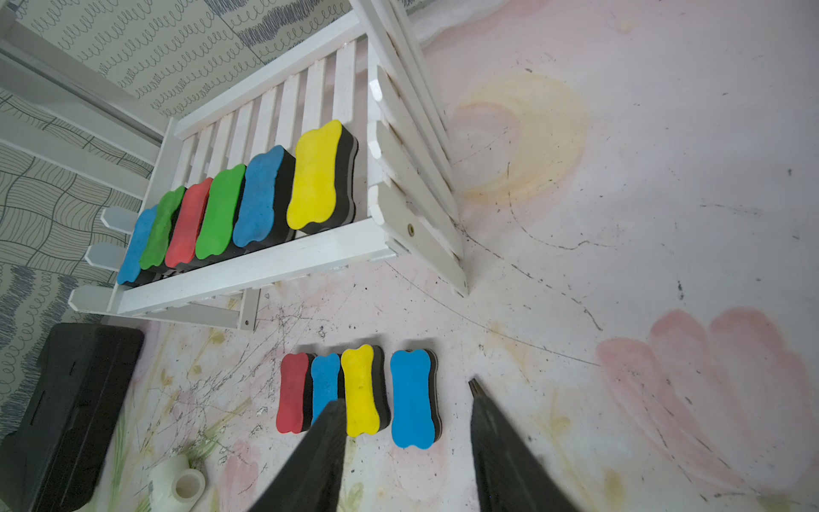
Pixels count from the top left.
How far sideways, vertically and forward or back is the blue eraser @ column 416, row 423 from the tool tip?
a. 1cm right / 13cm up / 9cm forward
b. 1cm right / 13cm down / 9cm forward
b. 1cm right / 13cm down / 9cm forward

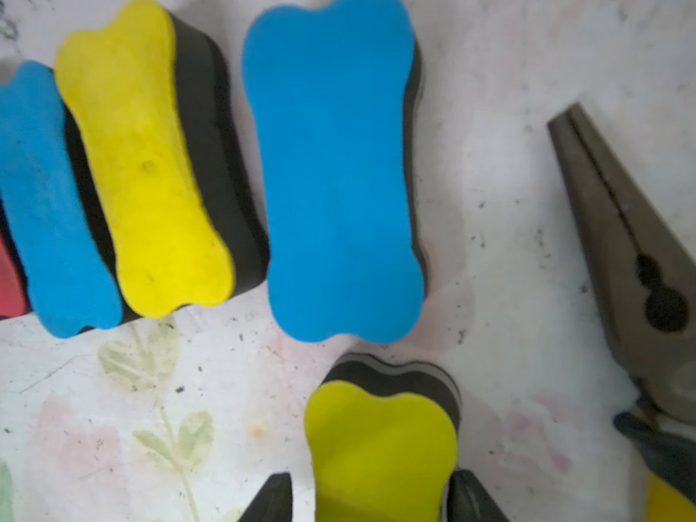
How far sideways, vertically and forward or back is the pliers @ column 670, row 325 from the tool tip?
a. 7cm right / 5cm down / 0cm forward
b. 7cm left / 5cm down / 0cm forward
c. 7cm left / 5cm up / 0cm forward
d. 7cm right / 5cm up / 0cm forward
d. 7cm right / 5cm up / 0cm forward

